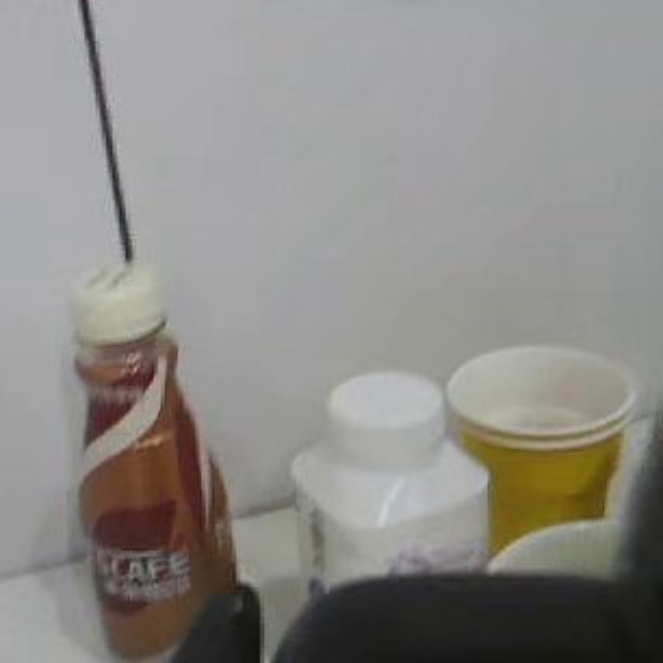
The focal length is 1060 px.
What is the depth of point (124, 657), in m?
0.411
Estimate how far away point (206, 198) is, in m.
0.453
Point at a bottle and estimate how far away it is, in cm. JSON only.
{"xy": [157, 516], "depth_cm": 38.2}
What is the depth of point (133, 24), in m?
0.417
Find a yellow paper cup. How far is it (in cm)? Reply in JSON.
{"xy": [542, 410], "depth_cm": 44.9}
